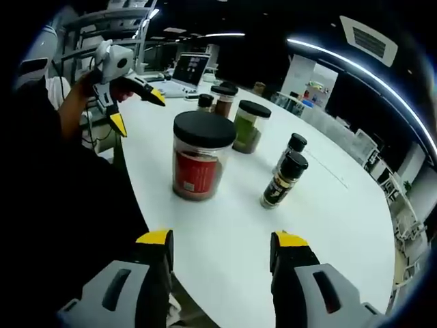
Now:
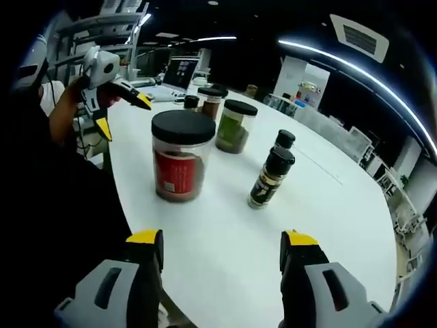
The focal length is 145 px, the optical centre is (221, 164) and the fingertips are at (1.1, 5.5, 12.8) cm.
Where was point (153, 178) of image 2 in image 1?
[171, 176]
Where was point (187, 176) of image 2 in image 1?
[207, 177]
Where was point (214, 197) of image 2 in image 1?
[229, 197]
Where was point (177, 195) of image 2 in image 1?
[195, 194]
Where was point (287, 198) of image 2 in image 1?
[296, 200]
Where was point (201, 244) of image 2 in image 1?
[216, 243]
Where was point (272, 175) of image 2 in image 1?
[286, 177]
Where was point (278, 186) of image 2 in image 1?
[290, 189]
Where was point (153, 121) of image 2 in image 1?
[176, 122]
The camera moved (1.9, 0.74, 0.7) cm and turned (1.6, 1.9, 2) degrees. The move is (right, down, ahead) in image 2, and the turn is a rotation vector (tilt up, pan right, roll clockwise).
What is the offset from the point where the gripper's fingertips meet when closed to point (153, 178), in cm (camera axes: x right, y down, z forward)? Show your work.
In image 1: (171, 176)
Lens distortion: too large to triangulate
Depth ≈ 24.1 cm
Right of the camera ≈ -12.2 cm
Down from the camera ≈ 2.4 cm
From the fingertips = (right, down, depth) - fingertips = (-12.2, 2.4, 24.1) - (1.1, 5.5, 12.8) = (-13.3, -3.1, 11.3) cm
If I closed now, would that point be between the fingertips? no
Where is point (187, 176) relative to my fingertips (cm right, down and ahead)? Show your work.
In image 1: (207, 177)
Lens distortion: small
With the camera's turn undone = (207, 177) rotated by (-1.6, -1.9, -2) degrees = (203, 182)
Disparity in x = 203 - 187 = 16 px
Pixels from centre = 203 - 221 = -18 px
Depth = (focal length * move right - pixels from centre * move ahead) / disparity = (145 * 1.9 - (-18) * 0.7) / 16 = (275.5 - (-12.6)) / 16 = 288.1 / 16 = 18.0 cm
Right of the camera = (x - centre x) * depth / focal length = (187 - 221) * 18.0 / 145 = -4.2 cm
Down from the camera = (y - centre y) * depth / focal length = (176 - 164) * 18.0 / 145 = 1.5 cm
From the fingertips = (right, down, depth) - fingertips = (-4.2, 1.5, 18.0) - (1.1, 5.5, 12.8) = (-5.3, -4.0, 5.2) cm
If I closed now, would that point be between the fingertips? no
